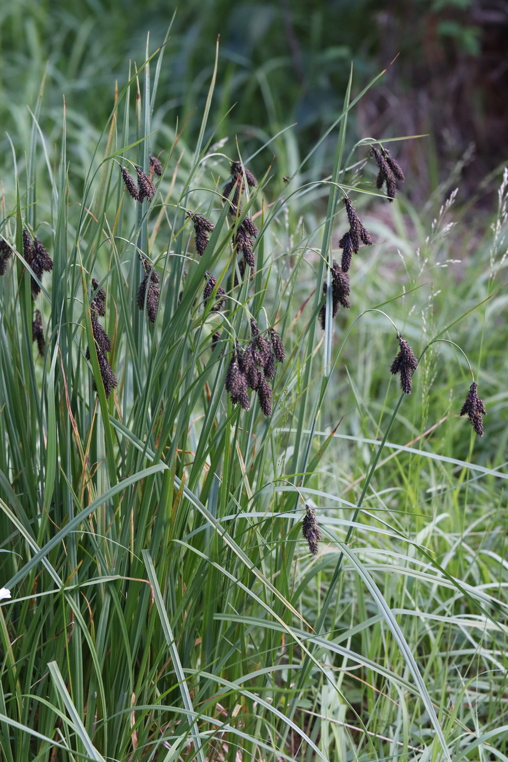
[request] Tell me the distance from the viewpoint to point (33, 478). Measure in centimeters.
[reply] 64.3 centimeters
[request] Distance from the nodding spikelet at pixel (336, 293) to point (34, 464) (centimeters)?
[reply] 21.3 centimeters
[request] How far away does the spike hanging over leaves at pixel (404, 364) sit from the point where this was shot (centimeters)?
[reply] 57.4 centimeters
[request] Quick one: depth of the nodding spikelet at pixel (336, 293) (centimeters)?
[reply] 62.3 centimeters
[request] how far apart the spike hanging over leaves at pixel (404, 364) and point (173, 340)
Measure in centimeters.
[reply] 13.0 centimeters
[request] Point (173, 340) — depth (centimeters)?
[reply] 59.7 centimeters
[request] Looking at this photo, what's the depth of point (109, 547) (centimeters)?
[reply] 63.1 centimeters
